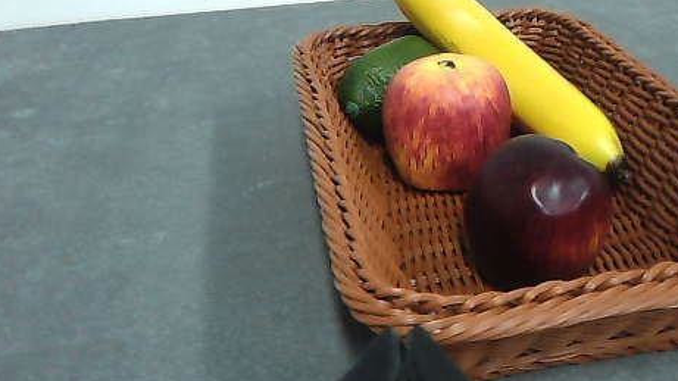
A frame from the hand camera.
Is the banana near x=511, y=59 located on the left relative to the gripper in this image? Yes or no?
no
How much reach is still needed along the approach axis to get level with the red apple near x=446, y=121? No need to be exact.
around 9 inches
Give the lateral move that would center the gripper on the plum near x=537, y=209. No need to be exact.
right: 2 inches
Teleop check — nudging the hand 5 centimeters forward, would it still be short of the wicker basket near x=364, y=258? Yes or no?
yes
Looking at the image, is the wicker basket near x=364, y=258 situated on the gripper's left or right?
left
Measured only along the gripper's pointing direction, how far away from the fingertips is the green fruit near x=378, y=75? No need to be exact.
around 11 inches
